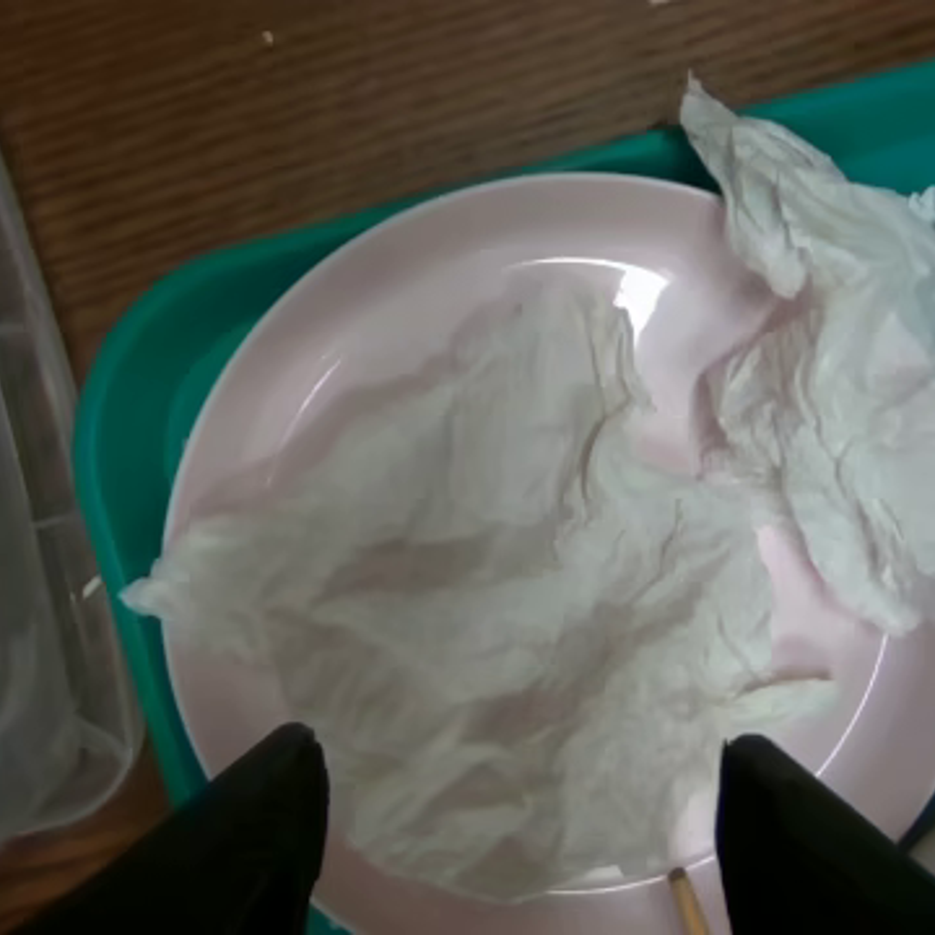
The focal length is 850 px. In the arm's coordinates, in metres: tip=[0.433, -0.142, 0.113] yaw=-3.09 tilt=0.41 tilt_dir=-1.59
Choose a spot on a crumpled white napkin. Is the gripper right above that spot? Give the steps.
Crumpled white napkin: at (549, 611)
Spot straight below the gripper: (506, 586)
Offset right in the picture ≈ 0.011 m
Offset up in the picture ≈ -0.007 m
Picture right, in the arm's axes = (cos(yaw), sin(yaw)) = (cos(-3.09), sin(-3.09)) = (-0.999, -0.052)
Picture up, in the arm's axes = (-sin(yaw), cos(yaw)) = (0.052, -0.999)
Move = offset right · picture right + offset up · picture up = 0.011 · (-0.999, -0.052) + (-0.007) · (0.052, -0.999) = (-0.011, 0.006) m
New position = tip + move = (0.433, -0.142) + (-0.011, 0.006) = (0.422, -0.136) m
Length of the move = √((-0.011)² + 0.006²) = 0.013 m
Lined up (within 0.02 m)? 0.013 < 0.02, so yes
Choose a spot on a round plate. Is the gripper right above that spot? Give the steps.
Round plate: at (344, 341)
Spot straight below the gripper: (506, 586)
Offset right in the picture ≈ -0.036 m
Offset up in the picture ≈ 0.057 m
Picture right, in the arm's axes = (cos(yaw), sin(yaw)) = (cos(-3.09), sin(-3.09)) = (-0.999, -0.052)
Picture up, in the arm's axes = (-sin(yaw), cos(yaw)) = (0.052, -0.999)
Move = offset right · picture right + offset up · picture up = -0.036 · (-0.999, -0.052) + 0.057 · (0.052, -0.999) = (0.039, -0.055) m
New position = tip + move = (0.433, -0.142) + (0.039, -0.055) = (0.472, -0.197) m
Length of the move = √(0.039² + (-0.055)²) = 0.067 m
Lined up (within 0.02 m)? 0.067 ≥ 0.02, so no
